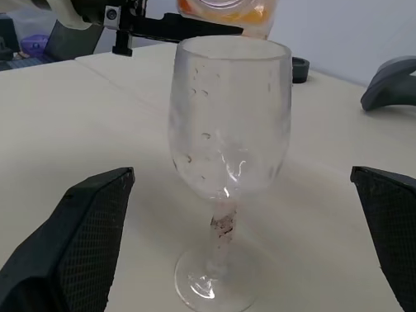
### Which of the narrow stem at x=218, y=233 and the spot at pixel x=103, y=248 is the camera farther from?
narrow stem at x=218, y=233

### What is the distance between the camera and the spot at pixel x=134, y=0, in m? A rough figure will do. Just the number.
0.21

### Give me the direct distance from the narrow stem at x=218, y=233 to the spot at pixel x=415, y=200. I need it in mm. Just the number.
163

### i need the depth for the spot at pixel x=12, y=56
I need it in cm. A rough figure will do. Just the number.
101

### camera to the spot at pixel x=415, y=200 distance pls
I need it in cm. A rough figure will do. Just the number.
7

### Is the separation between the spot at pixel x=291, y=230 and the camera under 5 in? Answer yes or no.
no

